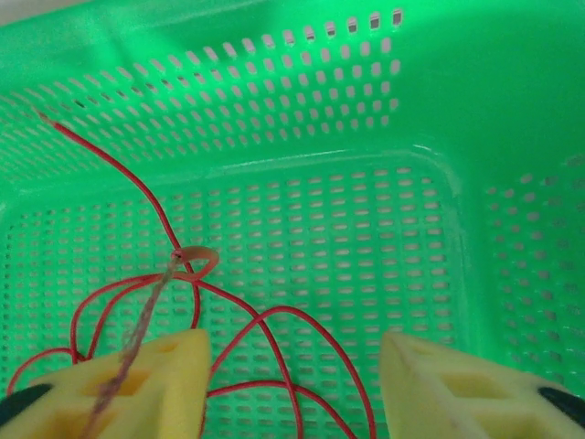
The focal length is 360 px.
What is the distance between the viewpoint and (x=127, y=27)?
119 mm

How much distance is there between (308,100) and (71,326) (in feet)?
0.628

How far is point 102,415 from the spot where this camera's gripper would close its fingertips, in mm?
47

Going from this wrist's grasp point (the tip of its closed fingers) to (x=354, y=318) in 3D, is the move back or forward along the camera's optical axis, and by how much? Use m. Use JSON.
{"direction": "forward", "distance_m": 0.087}

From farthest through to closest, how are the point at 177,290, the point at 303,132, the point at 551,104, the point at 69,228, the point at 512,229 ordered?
the point at 69,228 → the point at 177,290 → the point at 303,132 → the point at 512,229 → the point at 551,104

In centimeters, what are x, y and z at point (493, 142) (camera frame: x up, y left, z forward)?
(3.0, -7.8, 13.8)

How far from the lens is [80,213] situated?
8.81 inches

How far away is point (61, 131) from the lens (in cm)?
16.5

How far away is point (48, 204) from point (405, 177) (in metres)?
0.219

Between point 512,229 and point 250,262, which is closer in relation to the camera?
point 512,229

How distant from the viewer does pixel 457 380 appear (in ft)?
0.238

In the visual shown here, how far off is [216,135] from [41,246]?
0.146 metres

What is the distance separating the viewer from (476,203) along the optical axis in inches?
6.35

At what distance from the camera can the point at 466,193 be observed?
16.7cm

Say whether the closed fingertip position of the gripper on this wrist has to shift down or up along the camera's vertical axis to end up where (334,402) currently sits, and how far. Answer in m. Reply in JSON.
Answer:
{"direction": "down", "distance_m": 0.058}

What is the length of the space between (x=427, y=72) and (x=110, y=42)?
114 mm

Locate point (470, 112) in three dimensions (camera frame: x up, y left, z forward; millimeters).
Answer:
(41, -69, 137)

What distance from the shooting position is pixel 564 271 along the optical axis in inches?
4.64

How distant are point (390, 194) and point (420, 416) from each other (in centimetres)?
12.8

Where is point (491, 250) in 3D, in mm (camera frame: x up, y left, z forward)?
(-13, -88, 156)

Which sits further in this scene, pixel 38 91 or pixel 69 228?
pixel 69 228

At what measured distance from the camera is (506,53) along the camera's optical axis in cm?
10.9

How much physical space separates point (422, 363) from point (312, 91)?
114mm

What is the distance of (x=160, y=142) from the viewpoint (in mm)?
184

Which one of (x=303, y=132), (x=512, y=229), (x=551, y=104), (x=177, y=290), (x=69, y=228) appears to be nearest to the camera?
(x=551, y=104)

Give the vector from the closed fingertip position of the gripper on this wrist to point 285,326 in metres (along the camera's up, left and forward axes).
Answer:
(-0.022, 0.004, 0.095)

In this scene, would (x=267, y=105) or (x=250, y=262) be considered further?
(x=250, y=262)
